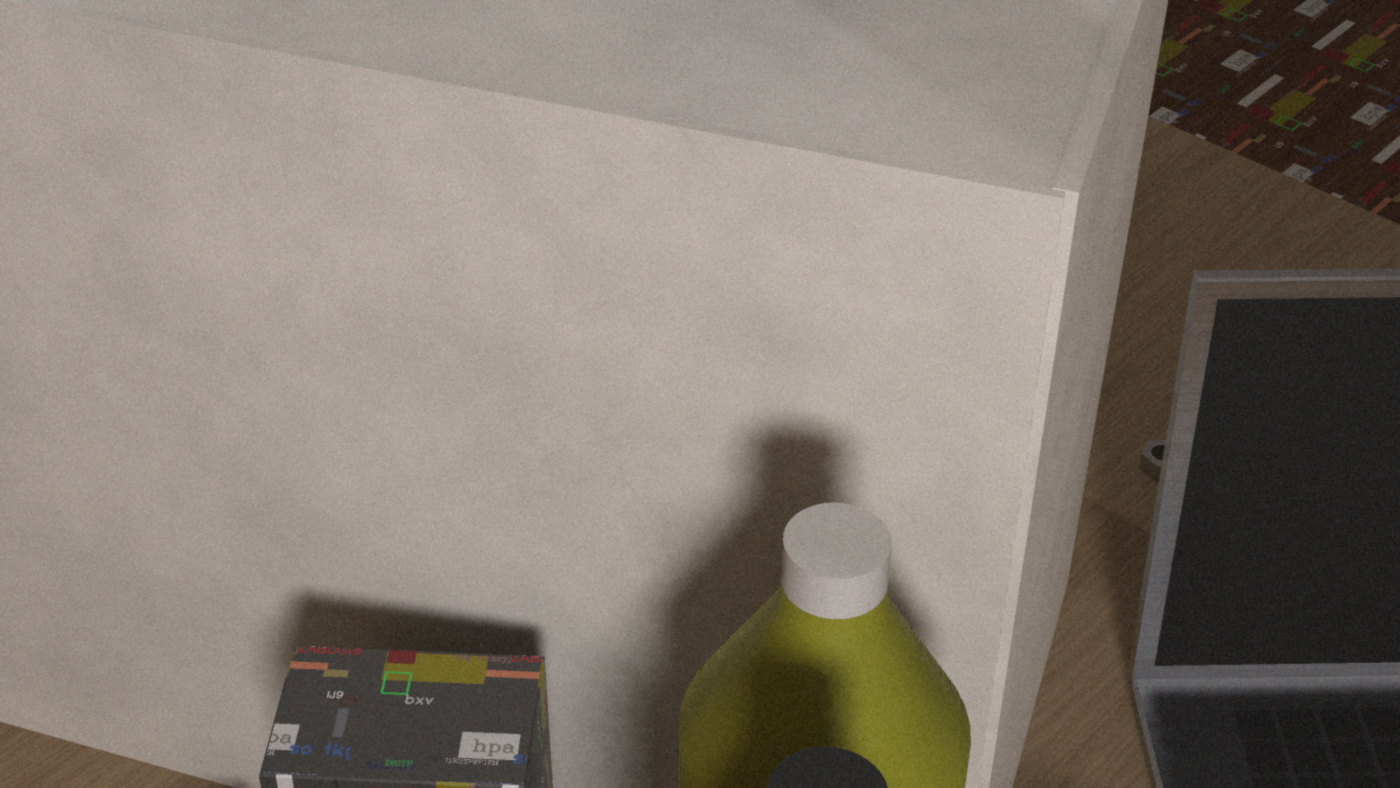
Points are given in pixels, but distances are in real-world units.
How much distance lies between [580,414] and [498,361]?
32 millimetres

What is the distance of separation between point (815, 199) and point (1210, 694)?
422 mm

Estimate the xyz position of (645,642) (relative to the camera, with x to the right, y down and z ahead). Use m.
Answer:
(-0.020, 0.090, 0.750)

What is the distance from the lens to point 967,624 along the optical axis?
2.270 feet

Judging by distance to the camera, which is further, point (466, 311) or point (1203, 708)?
point (1203, 708)

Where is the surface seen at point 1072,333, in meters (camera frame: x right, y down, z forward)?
(0.120, -0.020, 0.668)

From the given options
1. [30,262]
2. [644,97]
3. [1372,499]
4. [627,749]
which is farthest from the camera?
[1372,499]

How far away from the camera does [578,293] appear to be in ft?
2.15

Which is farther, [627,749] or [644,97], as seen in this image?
[627,749]

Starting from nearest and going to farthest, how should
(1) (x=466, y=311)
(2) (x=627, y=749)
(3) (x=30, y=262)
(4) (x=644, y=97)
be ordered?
(4) (x=644, y=97)
(1) (x=466, y=311)
(3) (x=30, y=262)
(2) (x=627, y=749)

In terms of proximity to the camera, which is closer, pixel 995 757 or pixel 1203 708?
pixel 995 757

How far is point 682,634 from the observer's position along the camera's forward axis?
74.1 cm

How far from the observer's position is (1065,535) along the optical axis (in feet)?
2.90

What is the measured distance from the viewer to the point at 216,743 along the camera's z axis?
34.65 inches

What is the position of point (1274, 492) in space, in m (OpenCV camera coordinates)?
(0.242, 0.041, 0.872)

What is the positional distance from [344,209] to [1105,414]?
21.27 inches

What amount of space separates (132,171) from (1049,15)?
30.3 centimetres

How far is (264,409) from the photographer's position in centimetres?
73.7

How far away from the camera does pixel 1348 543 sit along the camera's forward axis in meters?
0.89

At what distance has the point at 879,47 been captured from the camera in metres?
0.64

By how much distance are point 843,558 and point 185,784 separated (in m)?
0.44

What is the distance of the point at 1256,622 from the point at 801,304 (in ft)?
1.24

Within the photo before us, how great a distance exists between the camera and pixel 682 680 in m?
0.76
